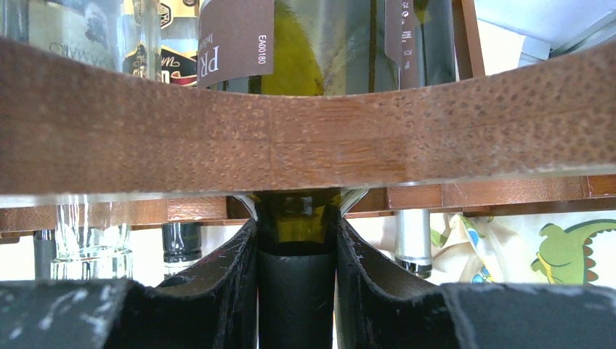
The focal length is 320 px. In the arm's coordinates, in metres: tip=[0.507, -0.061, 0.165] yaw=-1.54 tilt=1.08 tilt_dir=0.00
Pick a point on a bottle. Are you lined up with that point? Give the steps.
Bottle: at (182, 254)
Spot straight below the gripper: (299, 220)
Error right in the picture ≈ -0.084 m
Error up in the picture ≈ -0.018 m
Picture right, in the arm's axes = (cos(yaw), sin(yaw)) = (cos(-1.54), sin(-1.54)) = (0.031, -1.000)
Picture up, in the arm's axes = (-sin(yaw), cos(yaw)) = (1.000, 0.031)
Move = error right × picture right + error up × picture up = -0.084 × (0.031, -1.000) + (-0.018) × (1.000, 0.031) = (-0.021, 0.083) m
Target = tip + move = (0.507, -0.061) + (-0.021, 0.083) = (0.486, 0.022) m
Distance to move = √((-0.021)² + 0.083²) = 0.086 m
Lined up (within 0.02 m)? 0.086 ≥ 0.02, so no
